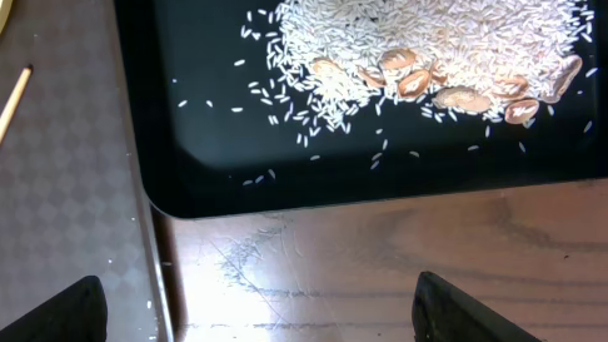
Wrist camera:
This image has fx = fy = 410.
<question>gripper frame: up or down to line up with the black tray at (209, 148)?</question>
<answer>down</answer>
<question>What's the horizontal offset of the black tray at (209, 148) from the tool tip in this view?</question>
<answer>left by 1.1 inches</answer>
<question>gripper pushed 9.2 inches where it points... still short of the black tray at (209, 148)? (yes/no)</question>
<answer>no</answer>
